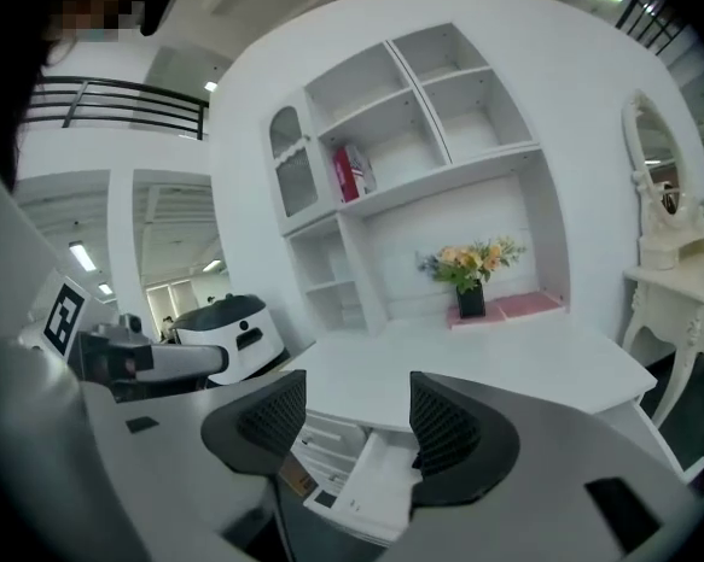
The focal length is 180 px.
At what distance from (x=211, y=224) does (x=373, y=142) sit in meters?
3.100

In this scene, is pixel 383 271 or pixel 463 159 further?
pixel 383 271

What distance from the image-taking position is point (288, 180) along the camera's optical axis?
27.66 inches

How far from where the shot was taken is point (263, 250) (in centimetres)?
119.3

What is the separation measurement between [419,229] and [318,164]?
48.2cm

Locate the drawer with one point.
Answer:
(371, 491)

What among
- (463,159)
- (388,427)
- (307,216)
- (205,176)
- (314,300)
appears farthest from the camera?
(205,176)

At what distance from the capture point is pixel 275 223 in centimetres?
109.1

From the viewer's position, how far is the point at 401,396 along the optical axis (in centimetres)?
35.7

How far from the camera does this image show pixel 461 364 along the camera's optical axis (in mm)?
385

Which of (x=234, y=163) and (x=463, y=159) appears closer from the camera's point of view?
(x=463, y=159)

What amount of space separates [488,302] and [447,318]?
0.193m

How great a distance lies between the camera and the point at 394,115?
544 mm

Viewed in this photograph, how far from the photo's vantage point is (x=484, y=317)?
0.529 metres

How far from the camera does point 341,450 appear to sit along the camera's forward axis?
0.378 m

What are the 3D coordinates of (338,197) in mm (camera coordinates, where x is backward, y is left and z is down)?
(-662, 53, -320)

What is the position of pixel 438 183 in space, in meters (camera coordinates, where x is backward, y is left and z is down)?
(-0.559, -0.303, -0.346)

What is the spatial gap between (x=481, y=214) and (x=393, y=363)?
649 mm
